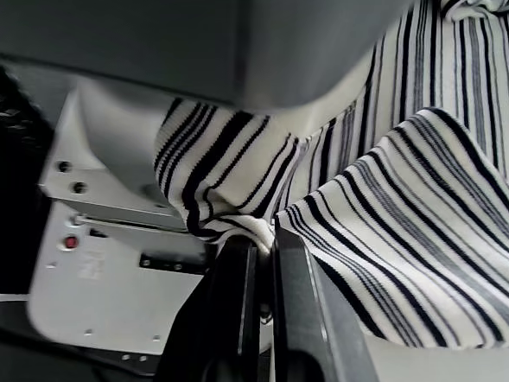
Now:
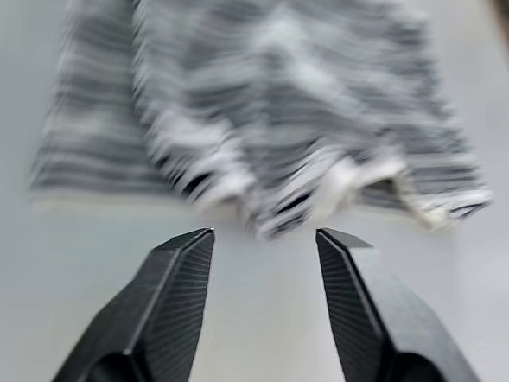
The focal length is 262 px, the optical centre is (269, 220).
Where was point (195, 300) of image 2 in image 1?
on the gripper
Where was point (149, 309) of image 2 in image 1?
on the gripper
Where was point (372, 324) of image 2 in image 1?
on the gripper
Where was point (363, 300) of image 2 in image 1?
on the gripper
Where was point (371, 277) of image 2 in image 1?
on the gripper
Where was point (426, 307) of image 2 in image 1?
on the gripper
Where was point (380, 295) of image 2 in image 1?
on the gripper
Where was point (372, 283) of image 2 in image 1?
on the gripper
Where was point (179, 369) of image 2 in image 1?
on the gripper
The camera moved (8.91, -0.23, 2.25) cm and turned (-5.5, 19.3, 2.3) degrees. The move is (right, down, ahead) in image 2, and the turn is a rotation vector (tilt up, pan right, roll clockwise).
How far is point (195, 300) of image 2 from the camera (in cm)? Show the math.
Same point in image 1: it moves with the camera, so can't triangulate
Depth ≈ 8.1 cm
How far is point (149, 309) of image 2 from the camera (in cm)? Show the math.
Same point in image 1: it moves with the camera, so can't triangulate
Depth ≈ 5.7 cm
